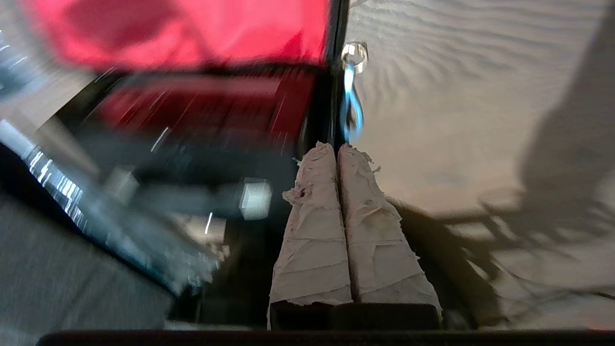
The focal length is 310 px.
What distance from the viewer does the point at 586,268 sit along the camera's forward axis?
58.2 cm

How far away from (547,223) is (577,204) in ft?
0.189

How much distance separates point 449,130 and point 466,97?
5.5 centimetres

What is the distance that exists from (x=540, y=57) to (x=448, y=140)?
5.68 inches

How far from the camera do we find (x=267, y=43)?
14.36 inches

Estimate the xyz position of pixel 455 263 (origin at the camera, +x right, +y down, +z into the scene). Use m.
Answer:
(0.310, 0.189, 0.661)

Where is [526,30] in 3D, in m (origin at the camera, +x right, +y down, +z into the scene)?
(0.237, -0.159, 0.337)

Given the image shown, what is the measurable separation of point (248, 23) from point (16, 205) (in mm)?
641

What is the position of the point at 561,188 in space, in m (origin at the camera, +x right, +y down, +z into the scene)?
(0.382, 0.020, 0.468)

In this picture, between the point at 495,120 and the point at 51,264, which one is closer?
the point at 495,120

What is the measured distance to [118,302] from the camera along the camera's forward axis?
73.0 centimetres

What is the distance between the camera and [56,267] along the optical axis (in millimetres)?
670

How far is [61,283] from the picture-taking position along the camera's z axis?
0.674 meters

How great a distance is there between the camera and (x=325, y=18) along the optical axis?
0.341 metres

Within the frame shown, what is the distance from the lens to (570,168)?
442 mm

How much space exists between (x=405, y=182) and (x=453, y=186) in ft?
0.252

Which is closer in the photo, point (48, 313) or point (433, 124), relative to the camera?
point (433, 124)

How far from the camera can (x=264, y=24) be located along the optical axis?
1.146 ft

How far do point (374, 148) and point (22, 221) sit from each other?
72.3cm

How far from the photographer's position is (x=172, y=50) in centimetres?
37.5
